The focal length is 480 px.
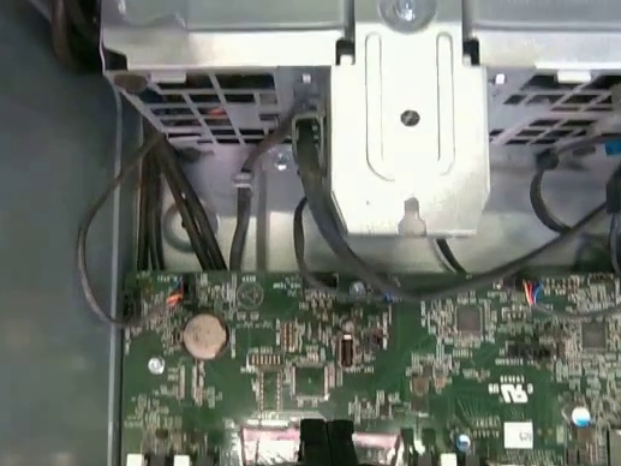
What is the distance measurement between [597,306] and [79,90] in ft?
0.81

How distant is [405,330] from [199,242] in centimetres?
10.8

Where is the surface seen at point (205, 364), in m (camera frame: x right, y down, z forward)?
(-0.049, 0.062, 0.220)

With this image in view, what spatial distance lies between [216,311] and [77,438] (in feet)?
0.25

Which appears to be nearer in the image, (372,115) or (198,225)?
(372,115)

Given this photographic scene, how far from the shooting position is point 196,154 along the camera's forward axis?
0.801 ft

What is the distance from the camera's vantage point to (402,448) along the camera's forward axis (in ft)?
0.71

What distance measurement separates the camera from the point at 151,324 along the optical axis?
22.2 centimetres

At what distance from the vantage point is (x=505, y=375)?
0.22 m

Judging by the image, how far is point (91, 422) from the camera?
0.632ft

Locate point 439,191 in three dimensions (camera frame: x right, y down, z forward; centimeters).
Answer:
(3.9, -1.2, 14.6)

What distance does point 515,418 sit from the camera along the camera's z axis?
21.8 cm

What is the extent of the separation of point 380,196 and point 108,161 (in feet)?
0.43

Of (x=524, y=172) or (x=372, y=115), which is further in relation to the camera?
(x=524, y=172)

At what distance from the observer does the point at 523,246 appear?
0.785 ft

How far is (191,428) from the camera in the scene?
0.22m

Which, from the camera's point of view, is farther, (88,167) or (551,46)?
(88,167)

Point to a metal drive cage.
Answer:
(407, 118)
